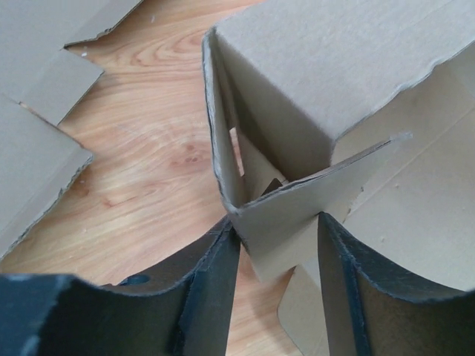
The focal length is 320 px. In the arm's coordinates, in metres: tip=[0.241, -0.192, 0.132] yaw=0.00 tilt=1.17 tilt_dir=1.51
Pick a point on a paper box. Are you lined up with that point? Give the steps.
Paper box: at (27, 79)
Going straight down, the gripper lands at: (278, 218)
Offset right in the picture ≈ -0.193 m
Offset up in the picture ≈ 0.123 m
Picture right, in the arm's axes = (cos(yaw), sin(yaw)) = (cos(0.00), sin(0.00)) = (1.000, 0.000)
Picture up, in the arm's axes = (-sin(yaw), cos(yaw)) = (0.000, 1.000)
Move = offset right × picture right + offset up × picture up = -0.193 × (1.000, 0.000) + 0.123 × (0.000, 1.000) = (-0.193, 0.123) m
Target = tip + move = (0.241, -0.192) + (-0.193, 0.123) = (0.048, -0.069) m
Distance to move = √((-0.193)² + 0.123²) = 0.229 m
Lined up (within 0.02 m)? 0.229 ≥ 0.02, so no
